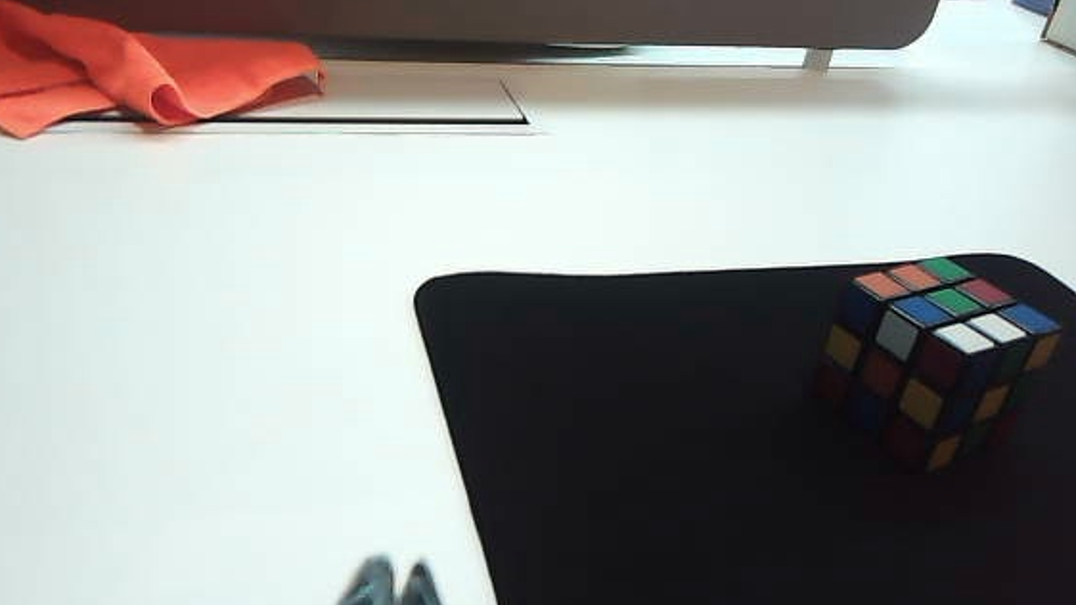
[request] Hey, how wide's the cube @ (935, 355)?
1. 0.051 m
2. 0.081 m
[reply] 2. 0.081 m
